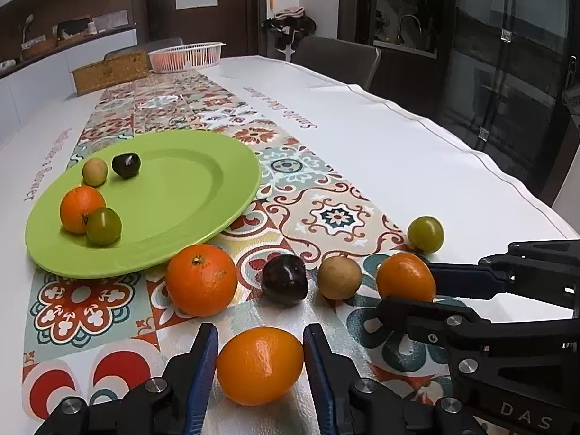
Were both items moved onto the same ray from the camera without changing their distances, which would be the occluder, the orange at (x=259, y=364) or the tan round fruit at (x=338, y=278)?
the orange

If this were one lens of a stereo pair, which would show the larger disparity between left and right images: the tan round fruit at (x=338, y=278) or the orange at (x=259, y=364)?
the orange

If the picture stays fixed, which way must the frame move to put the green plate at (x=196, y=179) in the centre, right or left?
left

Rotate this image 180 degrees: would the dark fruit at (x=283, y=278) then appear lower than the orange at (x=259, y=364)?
yes

